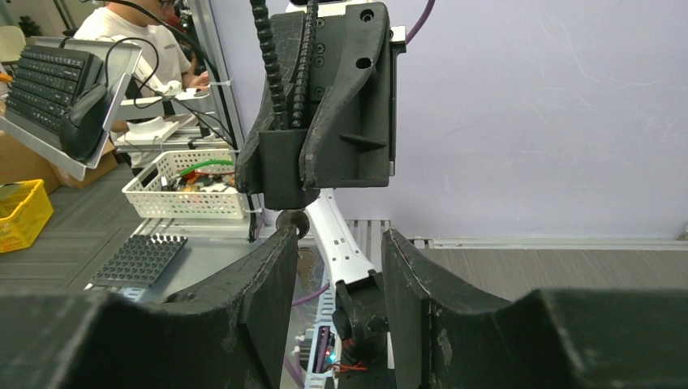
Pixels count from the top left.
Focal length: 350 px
Is the point at 14,285 or the point at 169,276 the nearer one? Answer: The point at 169,276.
Please identify which of the point at 572,227 and the point at 113,62 is nearest the camera. Answer: The point at 113,62.
Less than 0.3 m from the camera: is that where the point at 252,46 is? Answer: No.
Depth of the point at 317,28 from the viewer? Answer: 0.20 m.
Along the viewing direction, how far away is the point at 385,157? Answer: 0.19 m.
